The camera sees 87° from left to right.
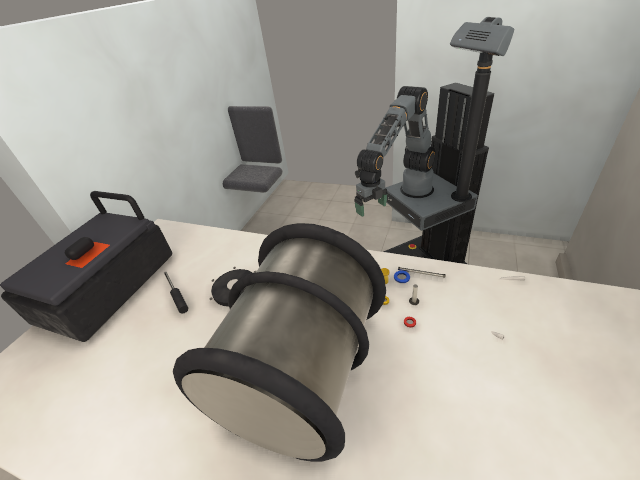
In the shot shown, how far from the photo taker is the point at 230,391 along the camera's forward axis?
2.297 ft

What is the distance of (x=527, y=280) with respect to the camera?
1.218m

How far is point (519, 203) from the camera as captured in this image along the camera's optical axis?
2330 mm

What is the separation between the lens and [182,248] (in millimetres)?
1598

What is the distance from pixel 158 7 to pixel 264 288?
74.68 inches

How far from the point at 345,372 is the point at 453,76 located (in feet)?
6.172

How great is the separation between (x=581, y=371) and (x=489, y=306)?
29.3 centimetres

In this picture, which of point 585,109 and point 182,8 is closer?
point 585,109

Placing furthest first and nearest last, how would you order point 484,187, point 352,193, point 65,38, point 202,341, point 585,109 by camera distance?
1. point 352,193
2. point 484,187
3. point 585,109
4. point 65,38
5. point 202,341

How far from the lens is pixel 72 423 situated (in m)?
0.998

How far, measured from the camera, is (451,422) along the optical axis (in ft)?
2.902

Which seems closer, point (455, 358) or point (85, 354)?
point (455, 358)

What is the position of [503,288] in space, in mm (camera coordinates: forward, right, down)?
(1202, 652, 172)

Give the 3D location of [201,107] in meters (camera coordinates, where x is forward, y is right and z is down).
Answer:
(2.286, -0.801, -0.895)

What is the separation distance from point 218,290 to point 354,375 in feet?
2.050

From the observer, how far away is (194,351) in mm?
699

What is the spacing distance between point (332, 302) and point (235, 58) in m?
2.409

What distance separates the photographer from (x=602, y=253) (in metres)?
1.707

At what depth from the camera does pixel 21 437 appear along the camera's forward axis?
983 mm

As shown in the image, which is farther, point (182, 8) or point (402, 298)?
point (182, 8)

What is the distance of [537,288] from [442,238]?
2.376 ft

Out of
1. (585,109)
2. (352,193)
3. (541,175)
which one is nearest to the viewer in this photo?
(585,109)

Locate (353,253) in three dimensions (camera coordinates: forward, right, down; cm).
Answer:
(93.8, 9.3, 3.7)
